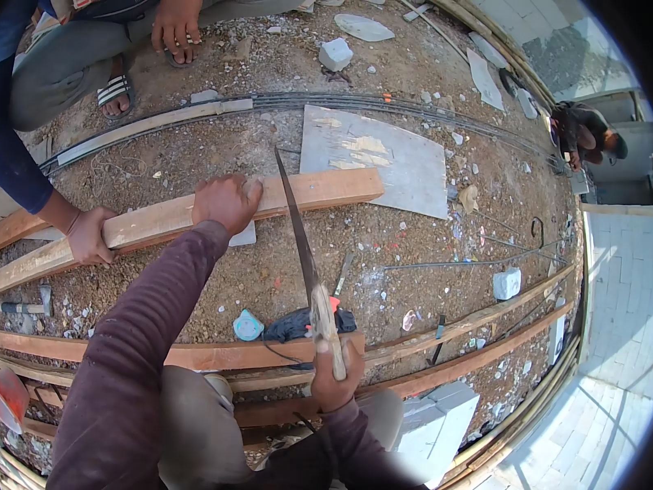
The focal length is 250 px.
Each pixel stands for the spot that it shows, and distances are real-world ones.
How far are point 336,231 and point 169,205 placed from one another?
40.6 centimetres

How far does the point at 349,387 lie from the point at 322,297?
0.448 ft

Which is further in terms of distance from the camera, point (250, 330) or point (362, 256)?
point (362, 256)

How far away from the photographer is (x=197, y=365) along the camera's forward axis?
496 mm

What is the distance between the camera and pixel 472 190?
81.5 cm

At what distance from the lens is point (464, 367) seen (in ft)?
2.495

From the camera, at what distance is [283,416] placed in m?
0.556

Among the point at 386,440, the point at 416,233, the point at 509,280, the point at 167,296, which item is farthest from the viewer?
the point at 509,280

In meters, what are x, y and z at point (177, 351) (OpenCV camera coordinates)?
(-0.350, 0.252, 0.482)

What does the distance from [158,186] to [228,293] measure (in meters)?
0.324

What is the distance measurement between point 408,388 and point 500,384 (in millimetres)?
870

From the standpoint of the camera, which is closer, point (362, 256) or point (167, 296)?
point (167, 296)

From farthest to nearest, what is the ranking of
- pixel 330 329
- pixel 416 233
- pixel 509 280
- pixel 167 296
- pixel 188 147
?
pixel 509 280, pixel 416 233, pixel 188 147, pixel 330 329, pixel 167 296

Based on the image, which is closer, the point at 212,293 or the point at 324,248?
the point at 212,293

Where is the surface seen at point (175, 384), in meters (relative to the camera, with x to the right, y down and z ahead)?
(-0.155, 0.144, 0.197)

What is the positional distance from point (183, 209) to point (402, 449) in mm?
915

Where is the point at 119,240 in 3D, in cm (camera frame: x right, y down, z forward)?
(-37.9, -1.7, 34.9)

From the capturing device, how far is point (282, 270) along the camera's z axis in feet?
1.984

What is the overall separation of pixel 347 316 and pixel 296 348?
0.153m

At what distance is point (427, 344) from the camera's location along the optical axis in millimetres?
693

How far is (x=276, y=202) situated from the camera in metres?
0.435

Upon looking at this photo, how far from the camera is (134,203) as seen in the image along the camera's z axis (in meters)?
0.489

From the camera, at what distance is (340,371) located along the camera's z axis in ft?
1.031
